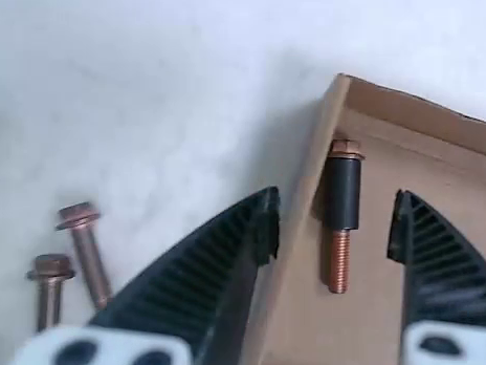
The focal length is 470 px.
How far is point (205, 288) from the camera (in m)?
0.092
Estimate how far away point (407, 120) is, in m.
0.234
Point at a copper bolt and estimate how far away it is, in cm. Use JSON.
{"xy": [76, 217], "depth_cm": 21.7}
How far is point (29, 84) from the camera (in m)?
0.230
